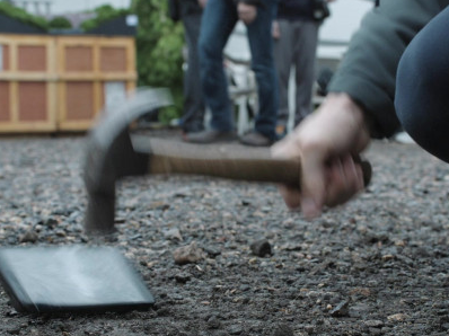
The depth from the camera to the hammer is 1.40 m.
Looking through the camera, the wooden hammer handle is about 1.40 m away.
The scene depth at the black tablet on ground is 1.54 m.
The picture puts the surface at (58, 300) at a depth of 1.50 m.
